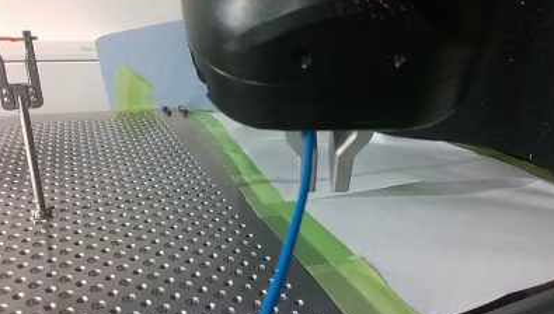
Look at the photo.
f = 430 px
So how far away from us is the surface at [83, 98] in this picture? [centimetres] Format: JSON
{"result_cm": 115.1}
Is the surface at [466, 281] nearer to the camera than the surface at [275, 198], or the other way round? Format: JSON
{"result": "surface at [466, 281]"}
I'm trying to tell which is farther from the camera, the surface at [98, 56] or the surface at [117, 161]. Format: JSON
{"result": "surface at [98, 56]"}
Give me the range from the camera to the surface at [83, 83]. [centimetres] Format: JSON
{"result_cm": 114.5}
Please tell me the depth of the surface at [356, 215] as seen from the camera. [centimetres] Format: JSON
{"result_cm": 44.5}
